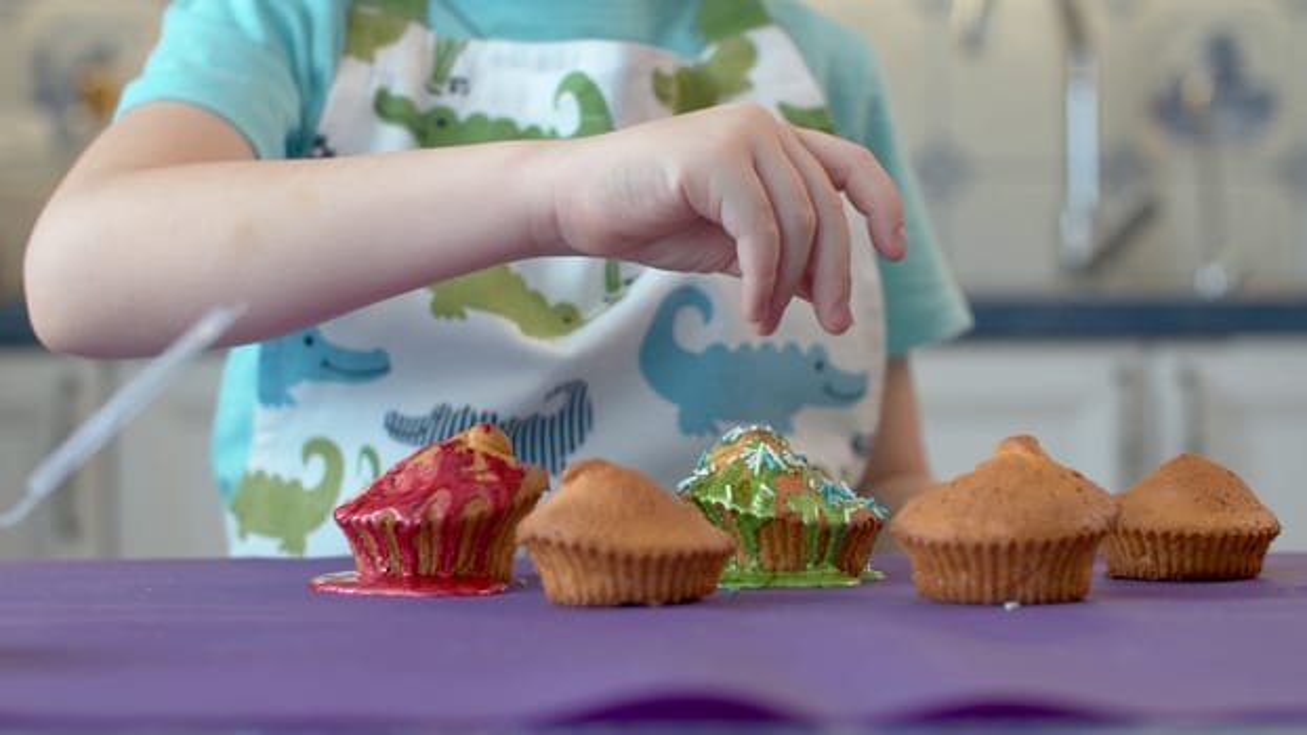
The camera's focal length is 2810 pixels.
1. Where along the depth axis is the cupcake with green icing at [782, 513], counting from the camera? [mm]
906 millimeters
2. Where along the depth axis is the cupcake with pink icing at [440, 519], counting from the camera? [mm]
883 millimeters
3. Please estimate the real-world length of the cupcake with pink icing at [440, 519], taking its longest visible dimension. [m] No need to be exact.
0.08 meters
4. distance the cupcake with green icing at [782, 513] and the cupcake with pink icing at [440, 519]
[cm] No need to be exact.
11 centimeters
